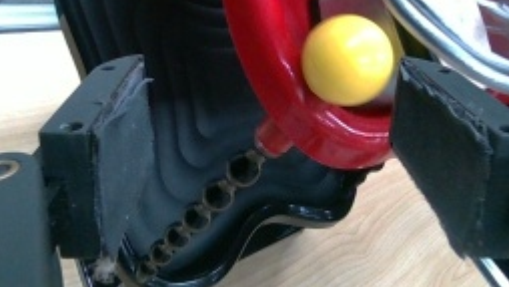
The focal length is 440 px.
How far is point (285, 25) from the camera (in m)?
0.17
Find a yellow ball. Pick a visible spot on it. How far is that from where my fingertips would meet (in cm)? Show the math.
Where the fingertips would meet: at (281, 123), depth ≈ 11.4 cm
Yellow ball: at (345, 59), depth ≈ 14.4 cm
Forward = object depth - fingertip depth = 14.4 - 11.4 = 3.0 cm
Right of the fingertips ≈ 2.4 cm
Down from the fingertips ≈ -1.9 cm
Total distance = √(forward² + right² + down²) = √(3.0² + 2.4² + (-1.9)²) = 4.3 cm
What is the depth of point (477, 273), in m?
0.64
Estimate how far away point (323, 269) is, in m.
0.51
